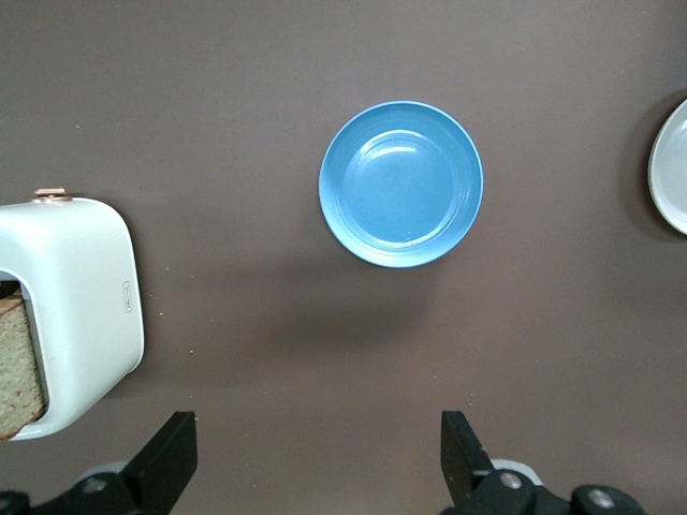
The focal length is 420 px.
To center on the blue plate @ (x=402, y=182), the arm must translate right.
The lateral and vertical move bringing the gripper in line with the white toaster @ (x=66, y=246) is 25.9 cm left and 5.7 cm up.
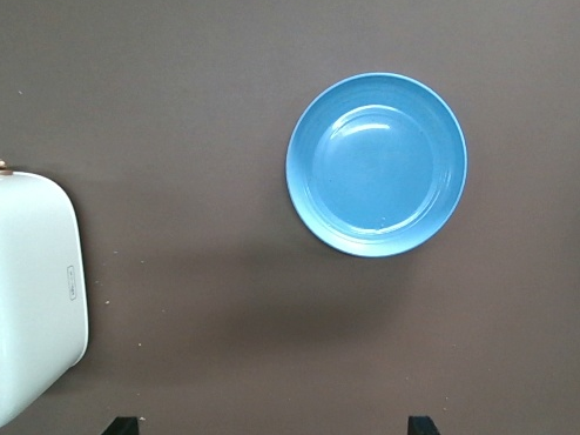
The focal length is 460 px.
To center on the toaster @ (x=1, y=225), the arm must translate left.
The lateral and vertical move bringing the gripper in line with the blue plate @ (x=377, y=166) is 9.2 cm right and 12.9 cm up.
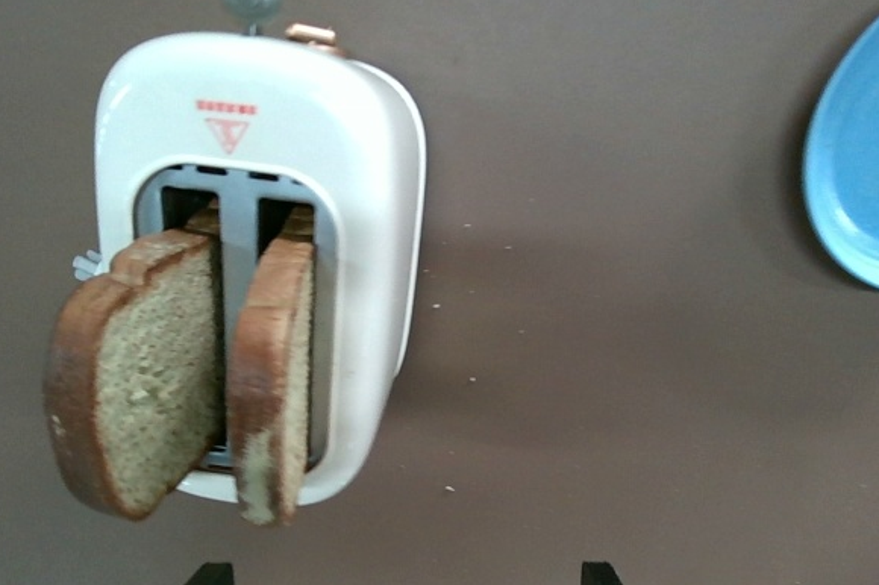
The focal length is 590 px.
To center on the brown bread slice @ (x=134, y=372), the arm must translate left.
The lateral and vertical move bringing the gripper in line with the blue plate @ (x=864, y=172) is 28.1 cm right and 16.0 cm up.
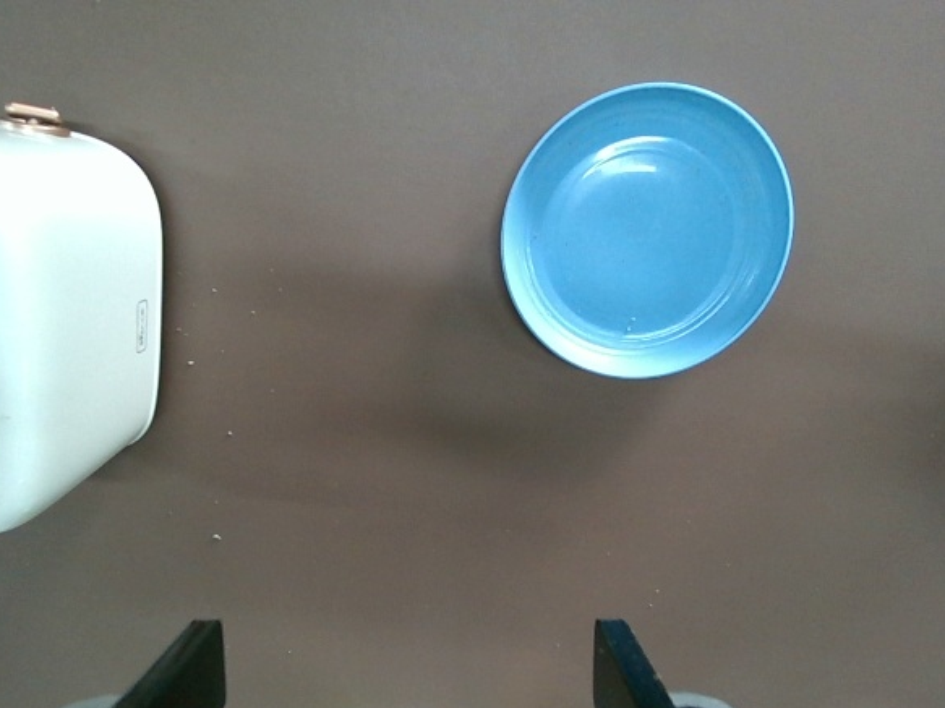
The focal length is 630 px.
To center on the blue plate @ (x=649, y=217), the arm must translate right.
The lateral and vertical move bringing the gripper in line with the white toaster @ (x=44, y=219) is 20.0 cm left and 13.9 cm up.
